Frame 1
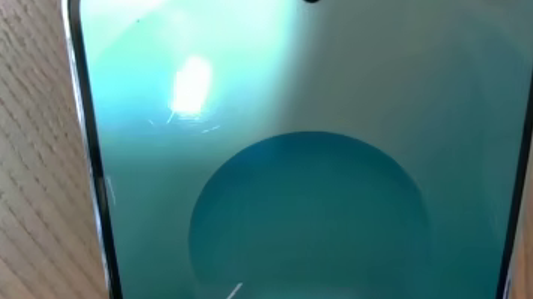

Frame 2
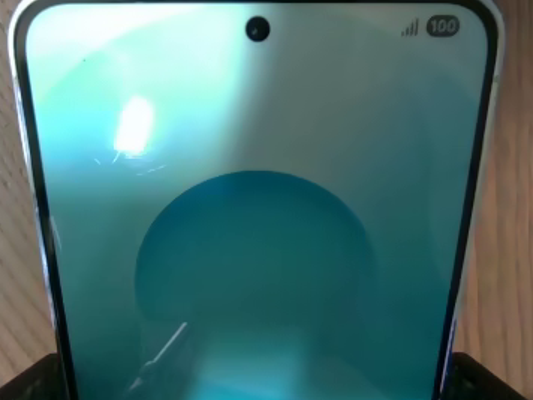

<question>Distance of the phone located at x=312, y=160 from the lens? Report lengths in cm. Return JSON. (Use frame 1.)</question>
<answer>{"value_cm": 7.7}</answer>
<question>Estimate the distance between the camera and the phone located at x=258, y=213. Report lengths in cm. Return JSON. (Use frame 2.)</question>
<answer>{"value_cm": 7.8}</answer>
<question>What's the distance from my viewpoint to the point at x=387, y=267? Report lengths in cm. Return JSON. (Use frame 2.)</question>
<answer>{"value_cm": 8.2}</answer>
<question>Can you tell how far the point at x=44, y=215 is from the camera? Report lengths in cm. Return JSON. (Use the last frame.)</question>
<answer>{"value_cm": 7.6}</answer>
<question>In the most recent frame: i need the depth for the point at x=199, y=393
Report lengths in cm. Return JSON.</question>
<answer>{"value_cm": 8.7}</answer>
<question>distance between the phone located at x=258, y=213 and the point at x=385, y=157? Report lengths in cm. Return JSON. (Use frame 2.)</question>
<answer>{"value_cm": 2.2}</answer>
